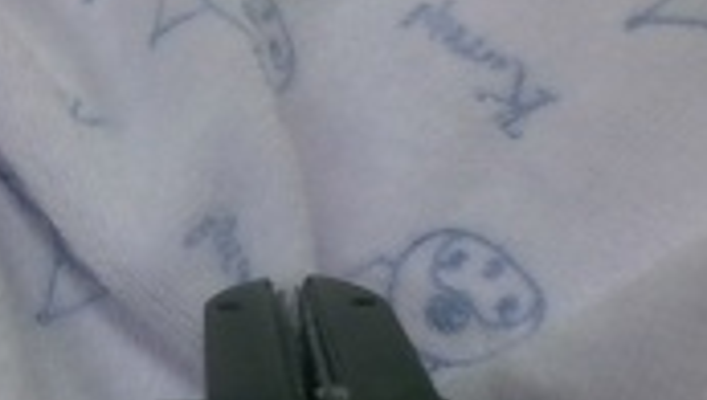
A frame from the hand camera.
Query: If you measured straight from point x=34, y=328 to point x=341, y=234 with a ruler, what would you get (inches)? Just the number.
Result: 1.9
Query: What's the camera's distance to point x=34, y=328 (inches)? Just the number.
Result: 5.0
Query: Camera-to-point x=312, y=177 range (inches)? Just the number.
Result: 5.1
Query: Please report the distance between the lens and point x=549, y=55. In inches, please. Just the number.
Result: 5.3
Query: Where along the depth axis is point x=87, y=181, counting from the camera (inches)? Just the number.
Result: 5.1
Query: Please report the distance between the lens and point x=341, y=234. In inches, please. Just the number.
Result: 4.9
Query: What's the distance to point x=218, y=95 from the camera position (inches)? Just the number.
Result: 5.3
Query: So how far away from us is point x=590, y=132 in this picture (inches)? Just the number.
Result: 5.0
